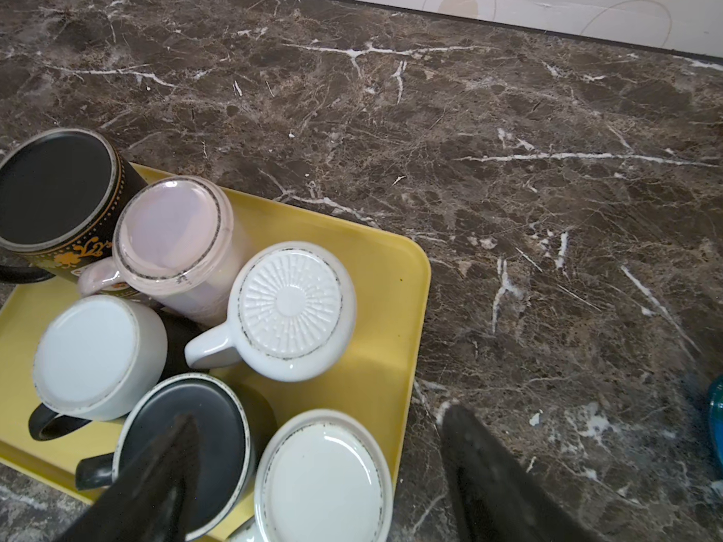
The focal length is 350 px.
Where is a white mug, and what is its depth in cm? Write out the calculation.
Position in the image: (287, 329)
Endpoints: (232, 289), (334, 362)
Size in the image = √((334 − 232)² + (362 − 289)²) = 125 px
Actual size ≈ 8.5 cm
Depth = focal length × actual size / size in the image = 350 × 8.5 / 125 = 23.8 cm
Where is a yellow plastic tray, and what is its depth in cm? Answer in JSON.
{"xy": [366, 387], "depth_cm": 29.6}
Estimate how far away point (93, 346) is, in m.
0.22
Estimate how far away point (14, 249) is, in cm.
24.1
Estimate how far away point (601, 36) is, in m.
0.48
